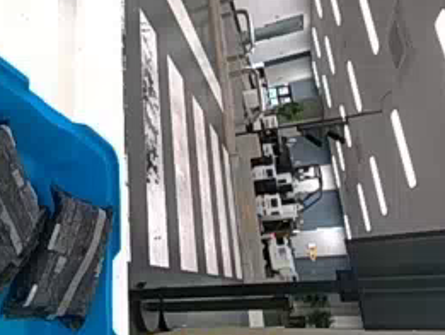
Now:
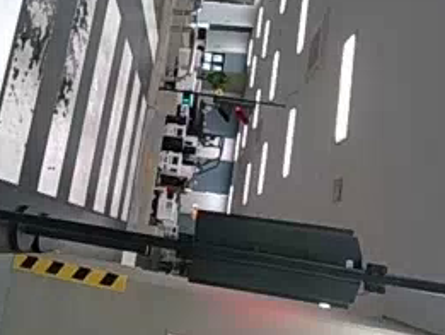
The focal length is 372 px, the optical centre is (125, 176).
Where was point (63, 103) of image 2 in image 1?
[153, 170]
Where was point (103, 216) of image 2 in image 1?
[218, 278]
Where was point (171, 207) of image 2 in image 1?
[285, 253]
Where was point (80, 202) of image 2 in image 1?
[193, 268]
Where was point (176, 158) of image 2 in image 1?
[274, 200]
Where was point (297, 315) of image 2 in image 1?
out of view
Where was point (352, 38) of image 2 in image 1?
[442, 14]
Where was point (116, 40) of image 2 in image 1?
[184, 100]
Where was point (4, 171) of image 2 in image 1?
hidden
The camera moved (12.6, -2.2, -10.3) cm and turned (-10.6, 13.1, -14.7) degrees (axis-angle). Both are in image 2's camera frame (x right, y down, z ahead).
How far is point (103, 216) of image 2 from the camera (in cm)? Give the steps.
In image 1: (218, 278)
Lens distortion: small
Corrected for the turn = (218, 278) rotated by (10.6, -13.1, 14.7) degrees = (112, 214)
Shift in x = 112 - 103 = 9 px, too small to triangulate
Estimated depth ~ 490.9 cm
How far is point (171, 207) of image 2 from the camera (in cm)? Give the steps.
In image 1: (285, 253)
Lens distortion: small
Corrected for the turn = (285, 253) rotated by (10.6, -13.1, 14.7) degrees = (176, 205)
Shift in x = 176 - 171 = 5 px, too small to triangulate
Estimated depth ~ 958.1 cm
